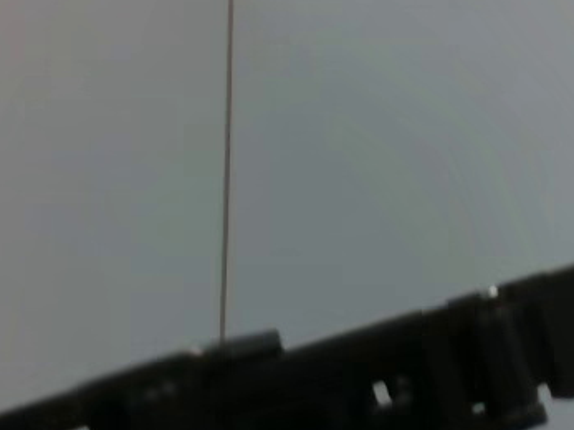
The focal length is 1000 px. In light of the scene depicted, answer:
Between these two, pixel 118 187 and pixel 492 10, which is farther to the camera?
pixel 118 187

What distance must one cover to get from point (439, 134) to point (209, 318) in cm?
15.8

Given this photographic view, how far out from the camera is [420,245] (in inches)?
19.46

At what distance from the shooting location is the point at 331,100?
0.541 m

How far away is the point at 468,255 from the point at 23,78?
12.82 inches

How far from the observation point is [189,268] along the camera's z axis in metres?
0.558

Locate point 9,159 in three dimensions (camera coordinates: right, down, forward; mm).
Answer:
(-173, -34, 643)

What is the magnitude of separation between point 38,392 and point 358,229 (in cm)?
21.5

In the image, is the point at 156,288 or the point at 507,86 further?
the point at 156,288

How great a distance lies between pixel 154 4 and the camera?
24.33 inches

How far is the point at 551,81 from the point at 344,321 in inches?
6.17

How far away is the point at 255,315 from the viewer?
0.531m

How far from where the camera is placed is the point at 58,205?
2.014ft

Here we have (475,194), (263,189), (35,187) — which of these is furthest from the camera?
(35,187)

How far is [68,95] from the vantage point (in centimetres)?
63.2

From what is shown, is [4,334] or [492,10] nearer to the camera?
[492,10]

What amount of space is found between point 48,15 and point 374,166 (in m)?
0.262

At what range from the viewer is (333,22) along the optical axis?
55.3 centimetres

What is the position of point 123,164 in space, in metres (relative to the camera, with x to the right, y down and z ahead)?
(-0.096, -0.030, 0.598)

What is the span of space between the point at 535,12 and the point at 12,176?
0.335 m

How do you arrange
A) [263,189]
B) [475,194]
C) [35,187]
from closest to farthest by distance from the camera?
[475,194] < [263,189] < [35,187]

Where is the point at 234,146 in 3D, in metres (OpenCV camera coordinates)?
(-0.030, -0.038, 0.564)

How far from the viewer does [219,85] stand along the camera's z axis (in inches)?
22.81
